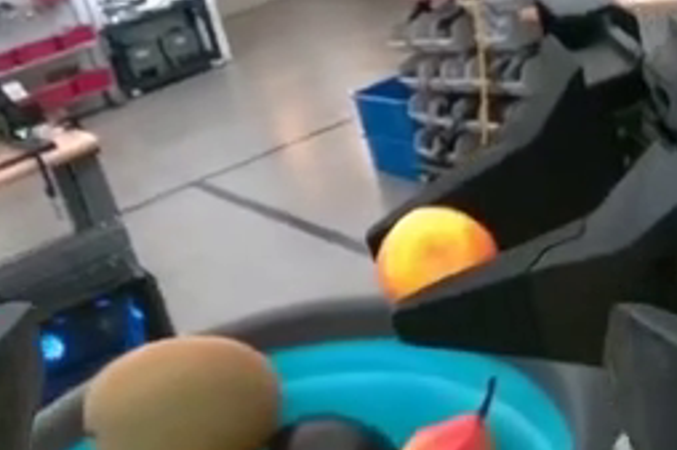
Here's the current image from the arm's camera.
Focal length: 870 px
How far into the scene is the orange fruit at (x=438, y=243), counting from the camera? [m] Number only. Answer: 0.220
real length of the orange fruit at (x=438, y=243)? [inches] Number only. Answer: 1.1
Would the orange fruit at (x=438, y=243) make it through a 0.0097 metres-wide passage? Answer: No.
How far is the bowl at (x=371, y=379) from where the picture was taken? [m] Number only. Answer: 0.325
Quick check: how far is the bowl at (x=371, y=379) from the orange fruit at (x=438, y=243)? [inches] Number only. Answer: 4.7
